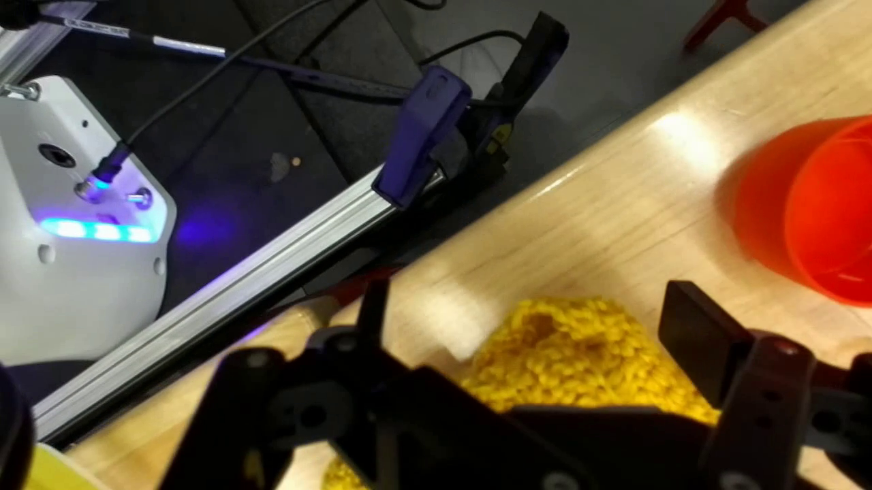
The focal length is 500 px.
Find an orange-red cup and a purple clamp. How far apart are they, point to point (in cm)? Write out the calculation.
Orange-red cup: at (779, 194), depth ≈ 16.7 cm
Purple clamp: at (437, 101), depth ≈ 24.9 cm
Difference in the image plane ≈ 12.7 cm
Depth difference = 24.9 - 16.7 = 8.2 cm
Distance = √(difference in the image plane² + depth difference²) = √(12.7² + 8.2²) = 15.1 cm
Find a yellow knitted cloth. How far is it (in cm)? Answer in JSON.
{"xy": [570, 354], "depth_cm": 17.2}
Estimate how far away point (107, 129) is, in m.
0.372
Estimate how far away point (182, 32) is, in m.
0.360
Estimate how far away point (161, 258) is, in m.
0.367
